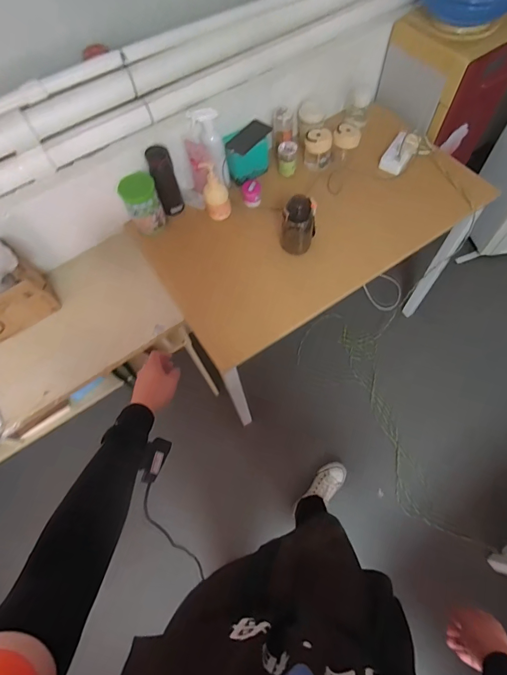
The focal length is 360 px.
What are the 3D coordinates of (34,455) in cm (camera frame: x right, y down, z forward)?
(-103.0, 55.6, 171.4)

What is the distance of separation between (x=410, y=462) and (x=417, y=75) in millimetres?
1349

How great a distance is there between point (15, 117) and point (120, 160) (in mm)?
251

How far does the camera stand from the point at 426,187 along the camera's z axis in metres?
1.099

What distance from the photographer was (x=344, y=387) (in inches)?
62.71

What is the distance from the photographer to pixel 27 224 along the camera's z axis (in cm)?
101.8

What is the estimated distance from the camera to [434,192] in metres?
1.086

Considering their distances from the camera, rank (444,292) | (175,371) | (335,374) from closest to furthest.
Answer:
(175,371) < (335,374) < (444,292)

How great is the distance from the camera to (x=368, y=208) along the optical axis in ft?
3.664

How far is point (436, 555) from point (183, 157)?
5.159 ft

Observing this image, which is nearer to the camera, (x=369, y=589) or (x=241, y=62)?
(x=369, y=589)

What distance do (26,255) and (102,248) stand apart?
22.7 cm

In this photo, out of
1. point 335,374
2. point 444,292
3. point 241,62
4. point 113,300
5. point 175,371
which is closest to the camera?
point 175,371

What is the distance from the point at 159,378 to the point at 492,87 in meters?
1.420

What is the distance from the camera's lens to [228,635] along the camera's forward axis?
1.084ft

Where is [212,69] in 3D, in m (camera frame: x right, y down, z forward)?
(-0.118, -0.778, 1.054)

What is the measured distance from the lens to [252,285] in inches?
41.41

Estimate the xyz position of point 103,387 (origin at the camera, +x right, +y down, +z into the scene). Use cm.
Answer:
(-46.4, 15.5, 112.3)

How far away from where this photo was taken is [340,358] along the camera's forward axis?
163.2 cm

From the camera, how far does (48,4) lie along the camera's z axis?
3.862 ft

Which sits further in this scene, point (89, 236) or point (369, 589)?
point (89, 236)

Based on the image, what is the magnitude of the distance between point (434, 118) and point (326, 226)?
0.539 meters

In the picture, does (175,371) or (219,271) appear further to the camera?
(219,271)
